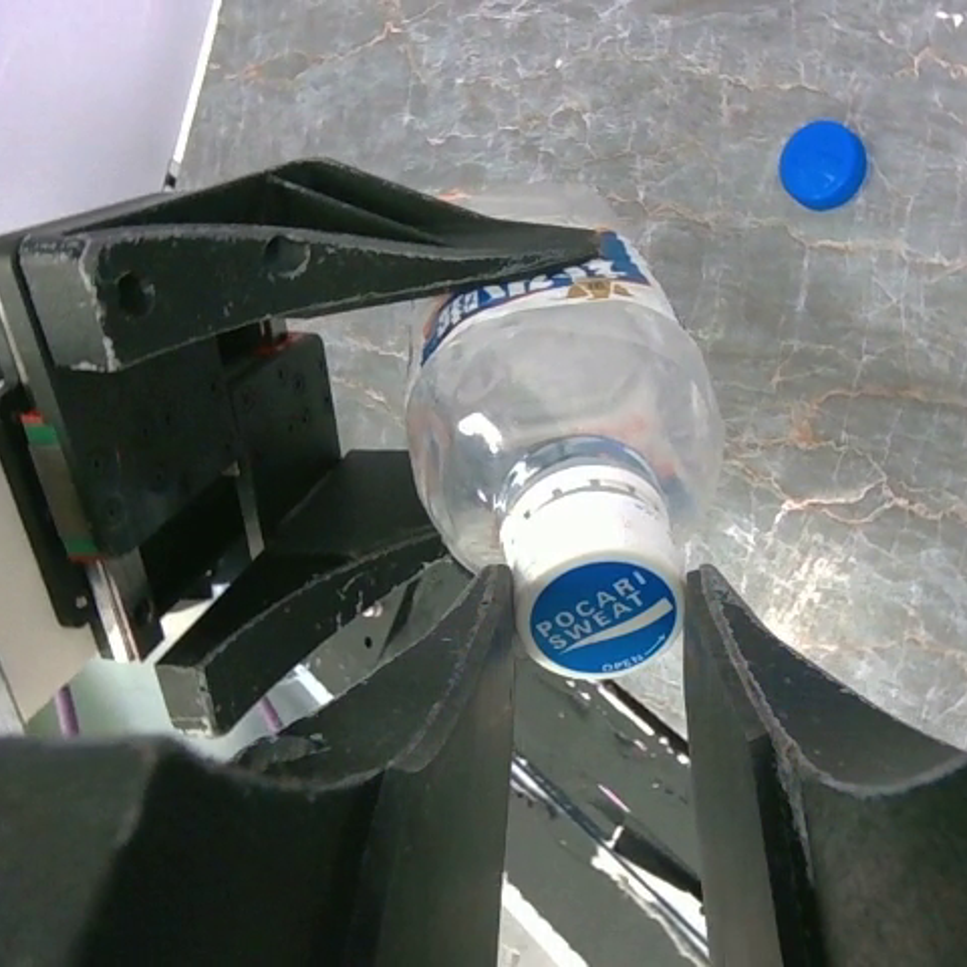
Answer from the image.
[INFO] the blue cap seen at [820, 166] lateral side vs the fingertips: right
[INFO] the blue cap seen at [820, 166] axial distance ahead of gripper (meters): 0.205
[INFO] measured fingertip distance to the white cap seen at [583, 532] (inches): 0.5
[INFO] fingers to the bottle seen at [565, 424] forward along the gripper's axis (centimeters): 3.2
